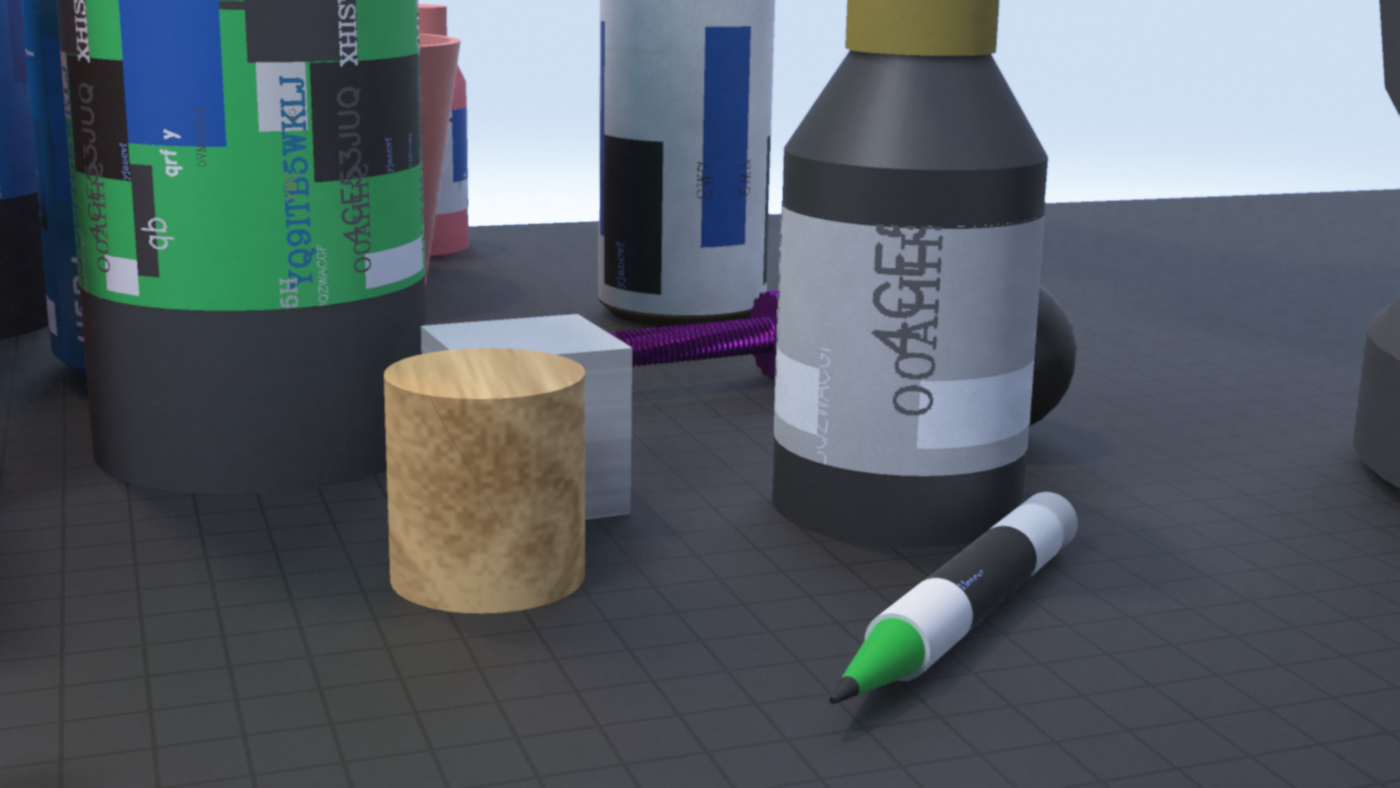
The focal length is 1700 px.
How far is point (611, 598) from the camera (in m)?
0.310
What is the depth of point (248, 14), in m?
0.336
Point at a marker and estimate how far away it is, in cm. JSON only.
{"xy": [958, 595], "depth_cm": 28.7}
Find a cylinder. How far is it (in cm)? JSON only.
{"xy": [485, 478], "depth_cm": 29.5}
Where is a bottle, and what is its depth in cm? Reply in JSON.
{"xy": [908, 284], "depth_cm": 32.4}
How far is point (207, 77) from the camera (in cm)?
33.8
